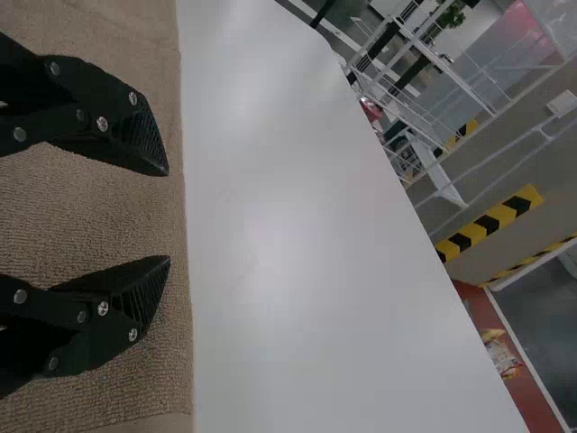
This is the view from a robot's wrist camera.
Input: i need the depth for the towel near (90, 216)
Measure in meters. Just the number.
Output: 0.219
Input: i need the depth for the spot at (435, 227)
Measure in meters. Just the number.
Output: 2.315
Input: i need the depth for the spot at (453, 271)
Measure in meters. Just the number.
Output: 2.431
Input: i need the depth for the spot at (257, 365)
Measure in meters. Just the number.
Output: 0.242
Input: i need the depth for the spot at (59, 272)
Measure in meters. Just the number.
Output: 0.189
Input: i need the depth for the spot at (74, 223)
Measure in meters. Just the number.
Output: 0.211
